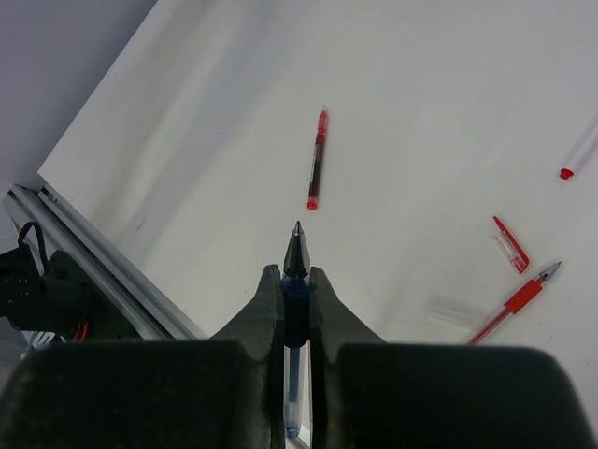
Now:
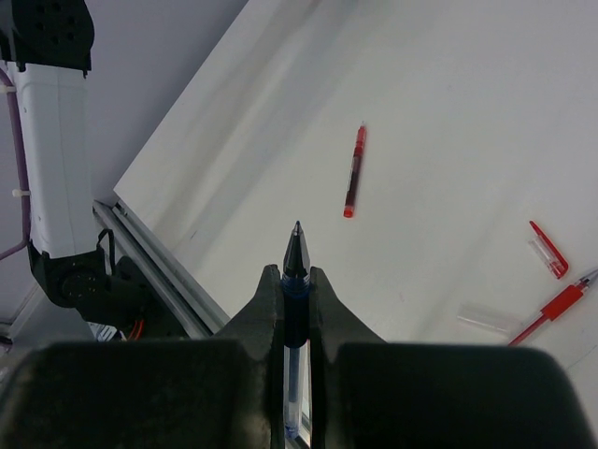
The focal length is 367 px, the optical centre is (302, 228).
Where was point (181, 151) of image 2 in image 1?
[119, 129]
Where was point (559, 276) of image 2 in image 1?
[520, 271]
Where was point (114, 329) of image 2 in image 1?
[52, 334]
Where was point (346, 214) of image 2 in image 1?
[309, 206]
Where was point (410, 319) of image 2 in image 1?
[379, 315]
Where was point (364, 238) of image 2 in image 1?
[329, 231]
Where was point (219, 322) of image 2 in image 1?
[175, 320]
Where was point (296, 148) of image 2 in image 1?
[252, 131]
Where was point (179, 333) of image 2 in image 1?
[131, 335]
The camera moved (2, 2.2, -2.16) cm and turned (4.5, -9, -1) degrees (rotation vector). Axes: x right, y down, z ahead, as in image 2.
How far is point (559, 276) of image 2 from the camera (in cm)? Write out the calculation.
Match in image 1: (520, 271)
Lens distortion: small
Without the rotation = (520, 271) rotated by (-4.5, 9, 1) degrees = (610, 312)
Parallax in x = 610 - 559 = 51 px
Pixels from centre = 610 - 302 = 308 px
Depth = (focal length · move right - pixels from centre · move ahead) / parallax = (367 · 2 - 308 · (-2.16)) / 51 = (734 - (-665.28)) / 51 = 1399.28 / 51 = 27.4 cm
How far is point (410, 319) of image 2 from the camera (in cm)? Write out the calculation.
Match in image 1: (379, 315)
Lens distortion: small
Without the rotation = (379, 315) rotated by (-4.5, 9, 1) degrees = (442, 353)
Parallax in y = 353 - 319 = 34 px
Pixels from centre = 353 - 228 = 125 px
Depth = (focal length · move down - pixels from centre · move ahead) / parallax = (367 · 2.2 - 125 · (-2.16)) / 34 = (807.4 - (-270)) / 34 = 1077.4 / 34 = 31.7 cm
